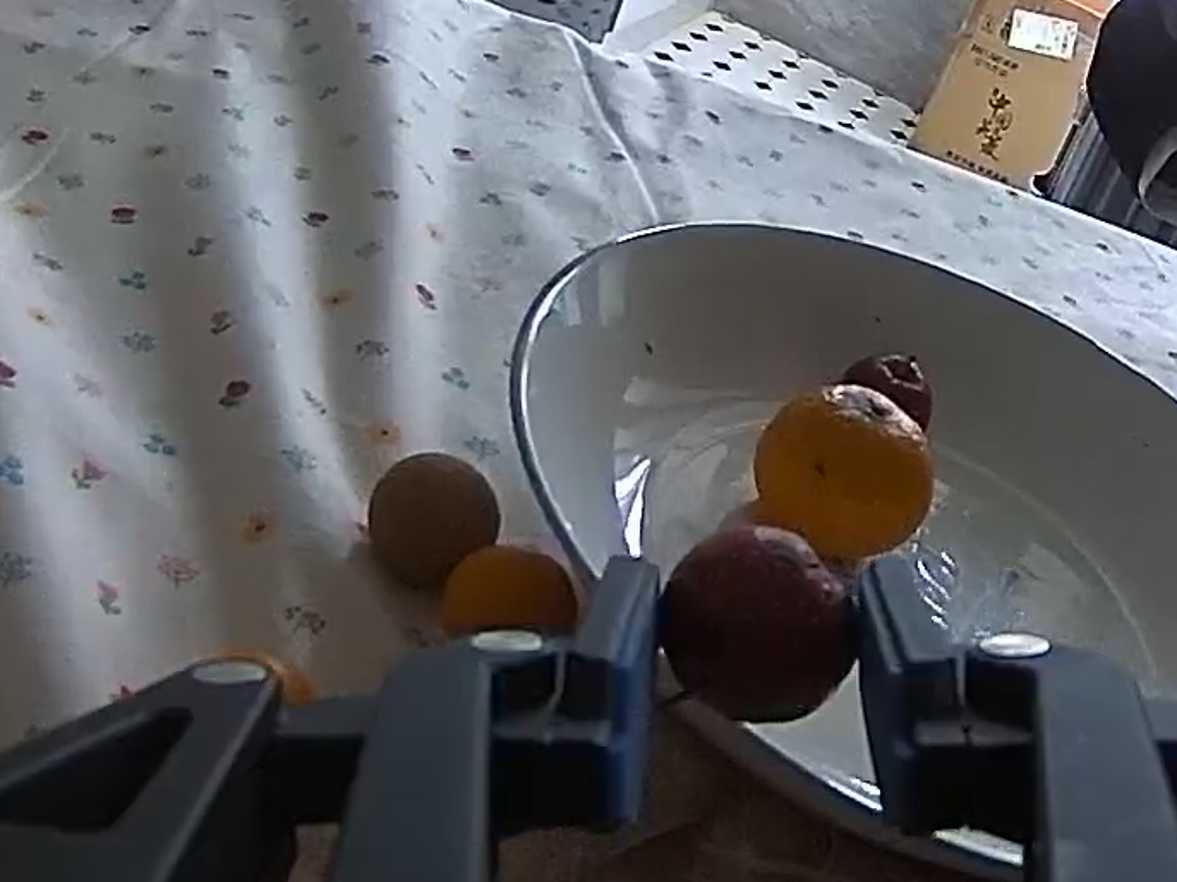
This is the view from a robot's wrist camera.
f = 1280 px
<question>Suppose the robot wants the white bowl located at (1090,515) to leave its view as fast as possible. Should it rotate the camera right or left?</question>
<answer>left</answer>
<question>Is the small round orange fruit located at (843,469) the wrong answer to 'which is more to the left in this image, the small round orange fruit located at (843,469) or the dull brown round fruit located at (433,507)?'</question>
<answer>yes</answer>
<question>If the dull brown round fruit located at (433,507) were nudged slightly to the left from the camera's view, would the dull brown round fruit located at (433,507) and the small round orange fruit located at (843,469) end up further apart or closer together?</question>
<answer>further apart</answer>
